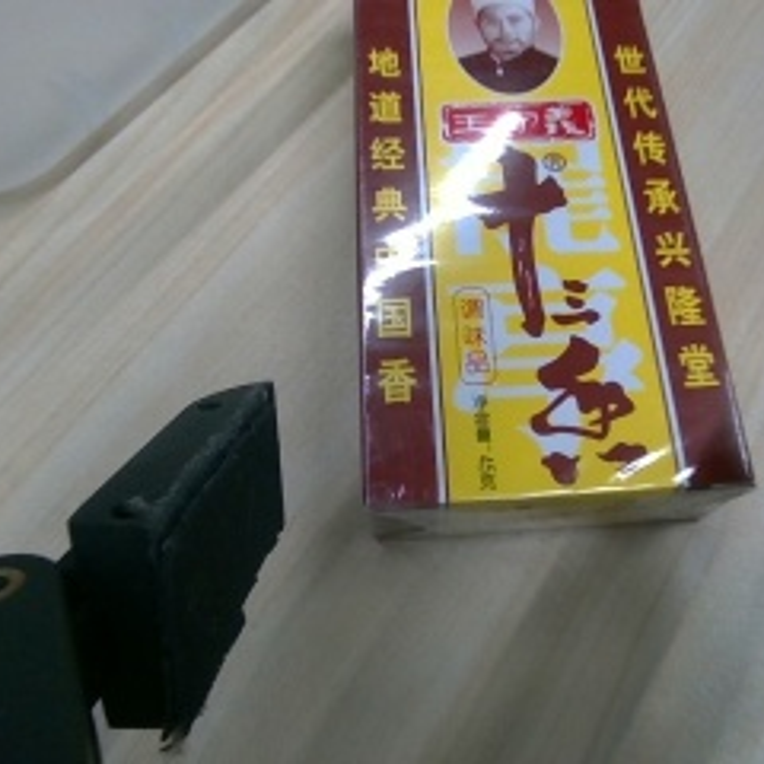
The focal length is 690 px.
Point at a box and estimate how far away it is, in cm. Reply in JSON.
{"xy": [552, 409], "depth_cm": 10.5}
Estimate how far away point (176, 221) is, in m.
0.142
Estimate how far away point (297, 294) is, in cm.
13.8
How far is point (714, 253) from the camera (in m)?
0.148
